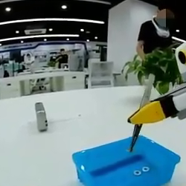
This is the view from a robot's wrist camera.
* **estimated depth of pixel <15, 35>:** 4731mm
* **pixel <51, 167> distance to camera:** 301mm
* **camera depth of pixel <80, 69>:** 3440mm
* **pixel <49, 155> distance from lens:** 351mm
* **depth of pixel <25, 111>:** 689mm
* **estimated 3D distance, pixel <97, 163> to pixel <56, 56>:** 5099mm
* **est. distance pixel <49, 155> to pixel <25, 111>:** 403mm
